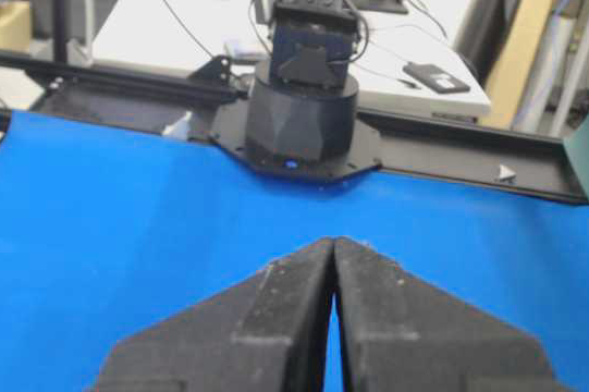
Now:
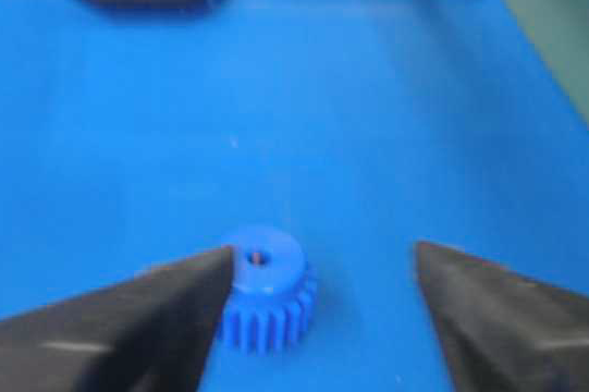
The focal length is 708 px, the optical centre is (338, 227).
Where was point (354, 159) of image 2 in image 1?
hidden
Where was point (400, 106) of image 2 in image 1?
[495, 298]
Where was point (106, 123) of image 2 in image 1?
[250, 273]
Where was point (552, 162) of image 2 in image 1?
out of view
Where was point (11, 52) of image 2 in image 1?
[182, 202]
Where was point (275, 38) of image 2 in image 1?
[395, 222]
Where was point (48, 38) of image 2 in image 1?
[212, 194]
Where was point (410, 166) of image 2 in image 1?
hidden
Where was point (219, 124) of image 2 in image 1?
hidden
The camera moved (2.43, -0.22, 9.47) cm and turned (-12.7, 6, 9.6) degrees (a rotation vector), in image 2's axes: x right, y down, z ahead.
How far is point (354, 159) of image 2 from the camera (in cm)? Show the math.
Match in image 1: hidden, so can't triangulate
Depth by eye ≈ 52.8 cm
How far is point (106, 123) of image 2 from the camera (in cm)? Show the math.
Match in image 1: (250, 273)
Lens distortion: small
With the camera's turn undone = (250, 273) rotated by (12.7, -6, -9.6) degrees = (168, 136)
Disparity in x = 168 − 106 = 62 px
Pixels from centre = 168 − 338 = -170 px
Depth = (focal length × move right − pixels from centre × move ahead) ÷ disparity = (708 × 2.43 − (-170) × 9.47) ÷ 62 = (1720.44 − (-1609.9)) ÷ 62 = 3330.34 ÷ 62 = 53.7 cm
